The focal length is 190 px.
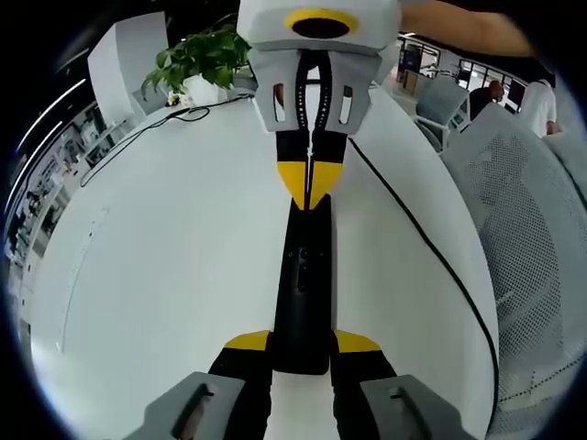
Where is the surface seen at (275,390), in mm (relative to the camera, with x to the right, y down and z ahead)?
(-20, 110, 104)

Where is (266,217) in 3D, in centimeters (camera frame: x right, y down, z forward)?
(-3.7, -1.6, 18.9)

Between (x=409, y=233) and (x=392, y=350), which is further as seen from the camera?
(x=409, y=233)

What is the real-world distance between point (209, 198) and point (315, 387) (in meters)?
0.219

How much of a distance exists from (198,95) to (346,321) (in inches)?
28.03

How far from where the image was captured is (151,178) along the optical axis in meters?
0.255

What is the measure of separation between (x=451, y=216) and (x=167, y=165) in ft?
1.459

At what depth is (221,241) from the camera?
0.175 metres

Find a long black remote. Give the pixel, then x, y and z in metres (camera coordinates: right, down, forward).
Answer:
(303, 275), at (0.000, 0.030, 0.141)

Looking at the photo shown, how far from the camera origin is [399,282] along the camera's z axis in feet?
0.477

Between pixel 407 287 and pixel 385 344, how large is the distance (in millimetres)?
52

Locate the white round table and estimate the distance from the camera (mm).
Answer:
(164,257), 167 mm

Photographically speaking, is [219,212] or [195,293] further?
[219,212]

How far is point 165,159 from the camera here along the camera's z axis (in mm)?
286

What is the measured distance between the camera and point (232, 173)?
0.234m

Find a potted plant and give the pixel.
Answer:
[196,60]

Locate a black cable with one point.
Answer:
(425, 236)

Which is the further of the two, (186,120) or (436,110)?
(436,110)

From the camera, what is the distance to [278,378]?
0.358ft

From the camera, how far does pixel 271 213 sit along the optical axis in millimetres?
192

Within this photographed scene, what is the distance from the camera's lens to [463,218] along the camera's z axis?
179mm
